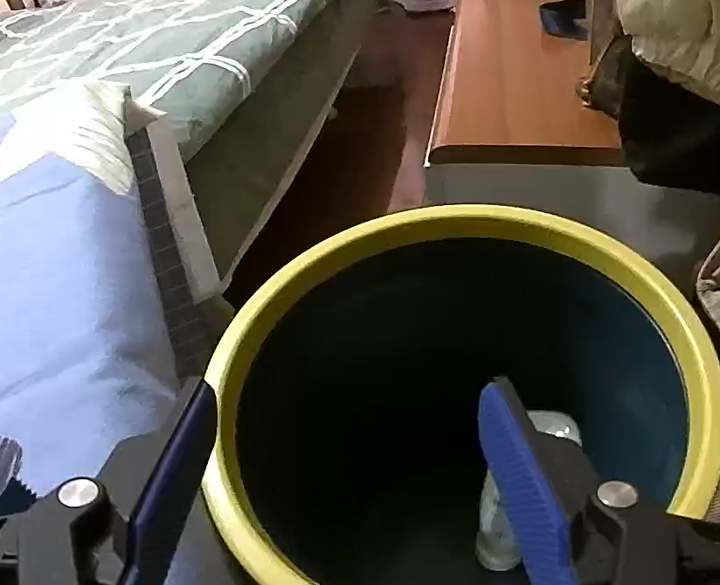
From where the picture was taken, the surface at (538, 517) is about eight centimetres away.
In camera coordinates, the surface at (716, 211) has a depth of fifty-five centimetres.
The distance between the lens and the surface at (272, 299) is twenty-eight centimetres.
